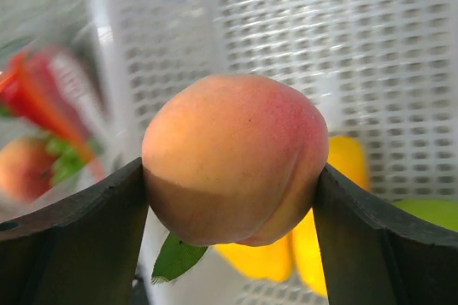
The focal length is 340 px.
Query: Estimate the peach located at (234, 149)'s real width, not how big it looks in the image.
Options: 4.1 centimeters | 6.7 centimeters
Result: 6.7 centimeters
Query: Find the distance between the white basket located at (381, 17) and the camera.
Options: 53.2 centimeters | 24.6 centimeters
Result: 24.6 centimeters
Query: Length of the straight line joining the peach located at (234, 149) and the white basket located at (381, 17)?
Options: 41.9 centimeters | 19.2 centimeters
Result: 19.2 centimeters
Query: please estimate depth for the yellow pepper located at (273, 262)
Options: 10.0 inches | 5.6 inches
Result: 10.0 inches
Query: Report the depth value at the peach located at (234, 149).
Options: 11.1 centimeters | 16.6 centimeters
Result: 11.1 centimeters
